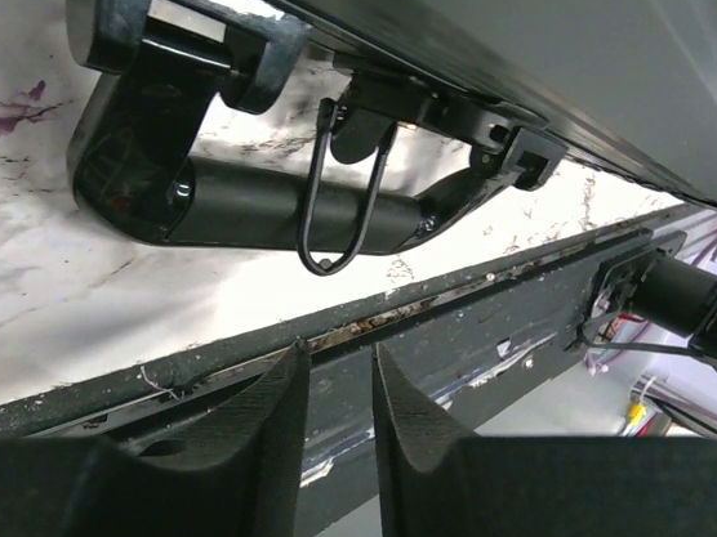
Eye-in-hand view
1. Quick one: depth of the case handle at (243, 211) (inches)? Just the number.
5.1
2. Quick one: depth of the surface at (402, 166) (inches)? Just the number.
7.7
3. Quick one: depth of the surface at (422, 71) (inches)? Just the number.
4.1
4. Quick one: depth of the surface at (280, 215) (inches)? Just the number.
5.4
5. Quick one: depth of the surface at (520, 308) (inches)? Just the number.
13.4
6. Quick one: depth of the surface at (295, 406) (inches)? Just the number.
4.5
7. Find the depth of the surface at (550, 316). In inches, please. Just the number.
15.0
